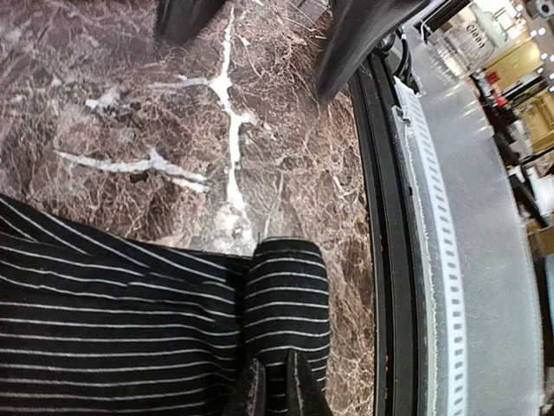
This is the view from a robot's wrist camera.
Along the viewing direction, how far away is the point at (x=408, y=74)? Somewhere near 0.343 m.
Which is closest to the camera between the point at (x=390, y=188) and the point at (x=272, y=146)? I'd say the point at (x=272, y=146).
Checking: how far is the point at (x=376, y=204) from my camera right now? Its depth is about 0.200 m.
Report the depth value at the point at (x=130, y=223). Its depth is about 0.112 m.
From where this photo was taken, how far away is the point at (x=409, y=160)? That's 0.246 m.
